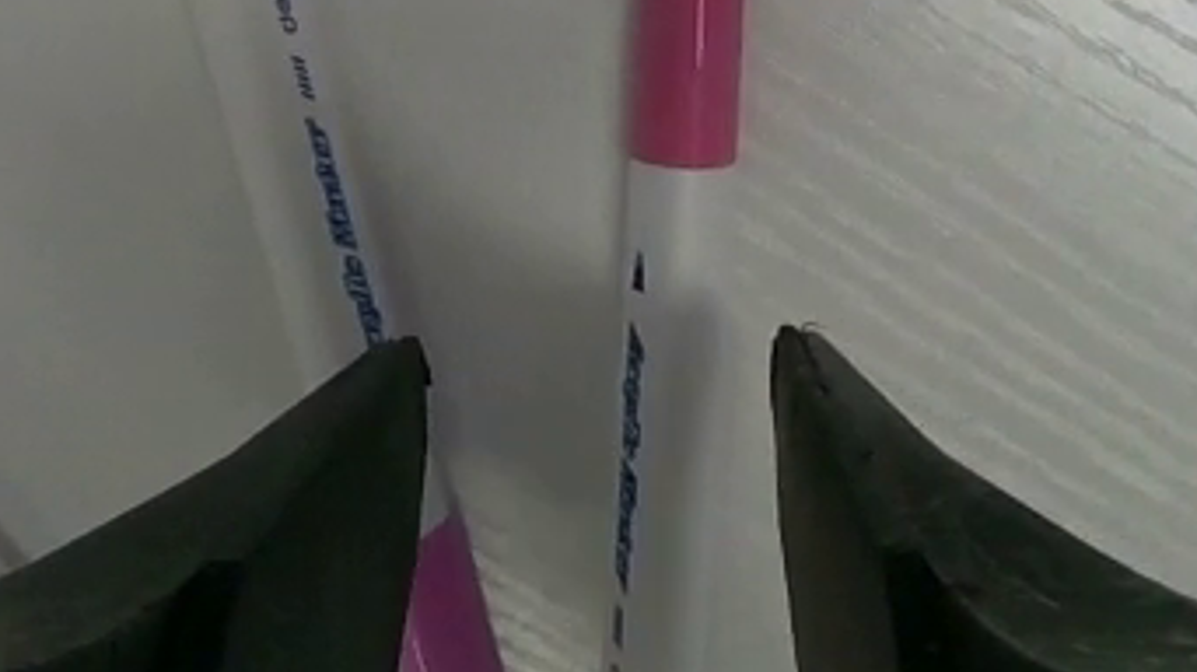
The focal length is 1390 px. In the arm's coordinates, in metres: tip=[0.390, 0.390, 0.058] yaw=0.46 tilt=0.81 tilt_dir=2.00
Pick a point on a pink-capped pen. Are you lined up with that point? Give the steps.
Pink-capped pen: pixel (656, 211)
Going straight down, the gripper lands at: (601, 320)
Gap right in the picture ≈ 0.007 m
Gap up in the picture ≈ 0.013 m
Picture right, in the arm's axes = (cos(yaw), sin(yaw)) = (cos(0.46), sin(0.46)) = (0.896, 0.444)
Picture up, in the arm's axes = (-sin(yaw), cos(yaw)) = (-0.444, 0.896)
Move = gap right × picture right + gap up × picture up = 0.007 × (0.896, 0.444) + 0.013 × (-0.444, 0.896) = (0.001, 0.015) m
Target = tip + move = (0.390, 0.390) + (0.001, 0.015) = (0.391, 0.405) m
Distance to move = √(0.001² + 0.015²) = 0.015 m
Lined up (within 0.02 m)? 0.015 < 0.02, so yes
